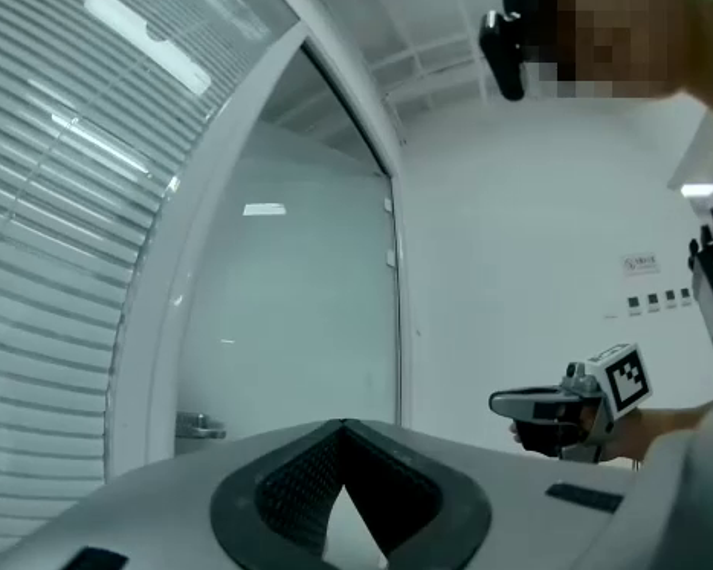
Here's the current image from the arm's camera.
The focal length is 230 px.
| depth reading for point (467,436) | 86.7 cm. |
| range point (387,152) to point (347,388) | 123.2 cm. |
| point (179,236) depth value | 22.2 cm. |
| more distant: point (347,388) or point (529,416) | Point (347,388). |
